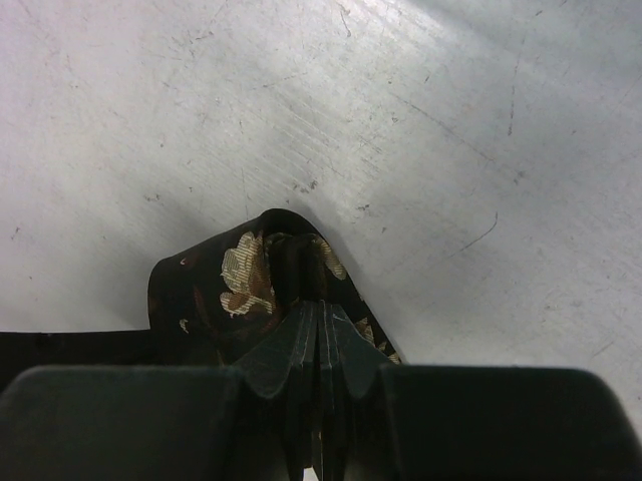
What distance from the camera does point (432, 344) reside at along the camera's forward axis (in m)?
0.178

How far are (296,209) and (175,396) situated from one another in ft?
0.470

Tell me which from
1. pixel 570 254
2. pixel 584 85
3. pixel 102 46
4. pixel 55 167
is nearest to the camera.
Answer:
pixel 584 85

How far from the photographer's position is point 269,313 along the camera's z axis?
0.440 feet

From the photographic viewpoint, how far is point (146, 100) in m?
0.171

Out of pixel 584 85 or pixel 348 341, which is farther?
pixel 584 85

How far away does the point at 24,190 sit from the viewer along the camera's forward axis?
21.3cm

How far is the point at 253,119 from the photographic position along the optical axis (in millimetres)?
161

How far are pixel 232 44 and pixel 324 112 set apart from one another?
0.045 m

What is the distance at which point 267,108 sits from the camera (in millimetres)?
158

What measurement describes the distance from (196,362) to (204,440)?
0.438ft

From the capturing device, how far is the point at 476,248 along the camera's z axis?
0.156m

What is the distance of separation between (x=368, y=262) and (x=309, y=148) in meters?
0.054

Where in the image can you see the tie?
(241, 271)

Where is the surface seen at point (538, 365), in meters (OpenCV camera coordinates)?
(0.094, 0.054, 0.167)

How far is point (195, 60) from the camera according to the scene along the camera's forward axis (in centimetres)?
15.8

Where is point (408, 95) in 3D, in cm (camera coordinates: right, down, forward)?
(3.2, -5.2, 14.2)

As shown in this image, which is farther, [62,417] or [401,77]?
[401,77]
